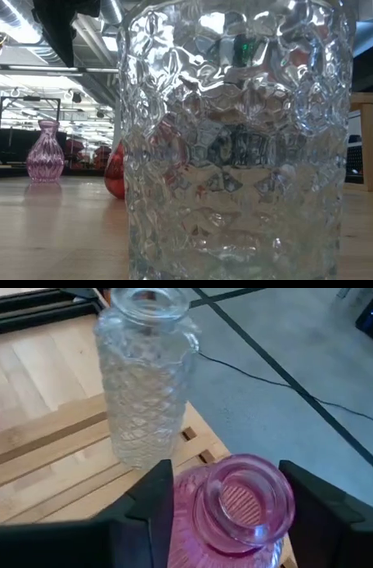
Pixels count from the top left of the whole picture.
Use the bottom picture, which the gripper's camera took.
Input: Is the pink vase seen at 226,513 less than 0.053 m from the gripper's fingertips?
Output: yep
